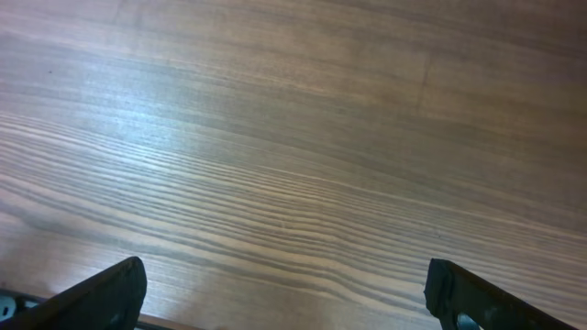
Range to the point at x=526, y=165? [cm]
Answer:
40.5cm.
Range to the point at x=151, y=192? [cm]
Answer:
41.2cm.
Range to the point at x=44, y=94? [cm]
Answer:
44.1cm.
